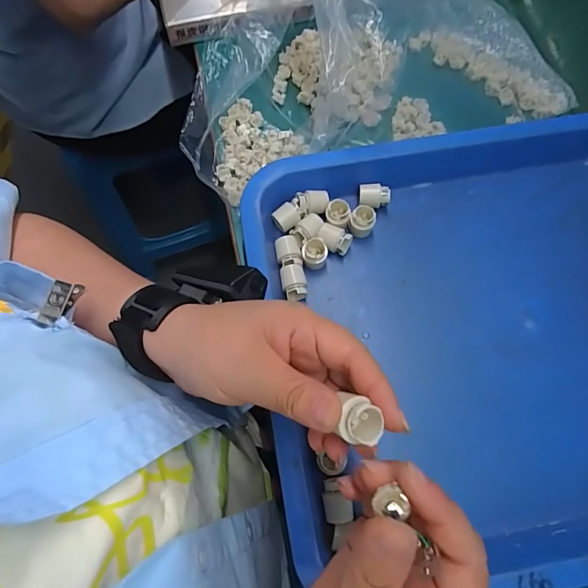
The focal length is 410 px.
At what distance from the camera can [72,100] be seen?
57.7 cm

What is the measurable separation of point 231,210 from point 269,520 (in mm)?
267

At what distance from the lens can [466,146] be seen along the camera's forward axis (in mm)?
356

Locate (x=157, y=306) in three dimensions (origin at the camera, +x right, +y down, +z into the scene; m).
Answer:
(-0.079, 0.007, 0.235)

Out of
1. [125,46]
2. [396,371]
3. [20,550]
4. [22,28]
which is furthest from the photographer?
[125,46]

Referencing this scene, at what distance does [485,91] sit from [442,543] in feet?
1.398

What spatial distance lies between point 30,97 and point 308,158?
463mm

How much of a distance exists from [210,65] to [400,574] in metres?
0.429

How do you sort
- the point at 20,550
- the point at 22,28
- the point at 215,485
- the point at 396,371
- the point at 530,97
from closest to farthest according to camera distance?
the point at 20,550 → the point at 215,485 → the point at 396,371 → the point at 530,97 → the point at 22,28

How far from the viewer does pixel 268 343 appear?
0.205 m

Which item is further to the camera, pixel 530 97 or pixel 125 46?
pixel 125 46

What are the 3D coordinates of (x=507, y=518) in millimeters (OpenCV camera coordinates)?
(156, 164, 296)

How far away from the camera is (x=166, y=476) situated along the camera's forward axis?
21.3cm

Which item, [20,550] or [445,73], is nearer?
[20,550]

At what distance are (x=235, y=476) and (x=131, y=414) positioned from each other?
14.4 cm

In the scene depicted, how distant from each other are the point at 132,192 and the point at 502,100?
821 mm

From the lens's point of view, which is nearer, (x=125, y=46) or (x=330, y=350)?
(x=330, y=350)

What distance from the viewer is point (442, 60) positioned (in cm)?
42.5

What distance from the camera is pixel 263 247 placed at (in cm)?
35.3

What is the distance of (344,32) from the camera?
315 mm

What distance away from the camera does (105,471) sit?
179 mm

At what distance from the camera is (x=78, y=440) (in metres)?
0.178

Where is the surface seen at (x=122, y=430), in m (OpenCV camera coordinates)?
(-0.082, 0.065, 0.194)
